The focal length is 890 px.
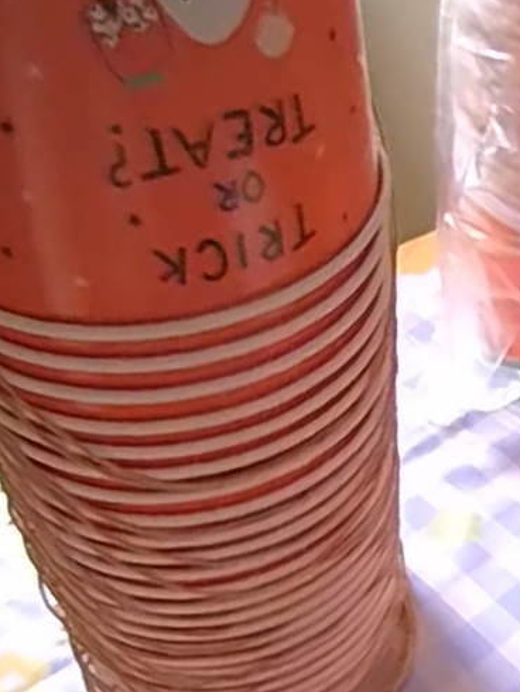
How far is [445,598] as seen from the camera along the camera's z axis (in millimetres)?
460

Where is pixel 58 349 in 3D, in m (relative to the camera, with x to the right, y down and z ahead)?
(-0.060, 0.002, 0.276)

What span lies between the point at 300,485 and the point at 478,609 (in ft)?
0.611

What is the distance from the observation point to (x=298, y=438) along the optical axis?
0.313 m

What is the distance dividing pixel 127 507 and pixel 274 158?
0.134 m

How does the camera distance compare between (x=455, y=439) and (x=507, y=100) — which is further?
(x=455, y=439)

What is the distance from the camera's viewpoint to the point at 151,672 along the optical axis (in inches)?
14.88

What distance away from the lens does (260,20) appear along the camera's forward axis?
0.768ft

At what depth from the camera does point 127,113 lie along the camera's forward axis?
0.232 meters

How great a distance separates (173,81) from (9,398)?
0.411 feet

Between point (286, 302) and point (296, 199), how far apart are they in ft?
0.110

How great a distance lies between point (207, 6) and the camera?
224 millimetres

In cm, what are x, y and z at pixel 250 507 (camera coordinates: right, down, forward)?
(-0.3, 5.9, 32.0)

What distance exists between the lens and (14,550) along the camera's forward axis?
1.697ft

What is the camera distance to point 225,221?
0.255m

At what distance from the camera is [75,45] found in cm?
22.2

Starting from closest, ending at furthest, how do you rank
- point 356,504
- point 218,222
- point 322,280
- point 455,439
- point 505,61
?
point 218,222, point 322,280, point 356,504, point 505,61, point 455,439

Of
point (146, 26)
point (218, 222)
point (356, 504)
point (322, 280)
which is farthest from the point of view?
point (356, 504)

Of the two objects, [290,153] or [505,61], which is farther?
[505,61]

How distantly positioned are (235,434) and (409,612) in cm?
20.6

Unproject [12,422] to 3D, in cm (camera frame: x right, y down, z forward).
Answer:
(-8.3, 2.7, 30.9)

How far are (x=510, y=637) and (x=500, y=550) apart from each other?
0.194 feet

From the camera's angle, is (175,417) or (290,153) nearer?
(290,153)
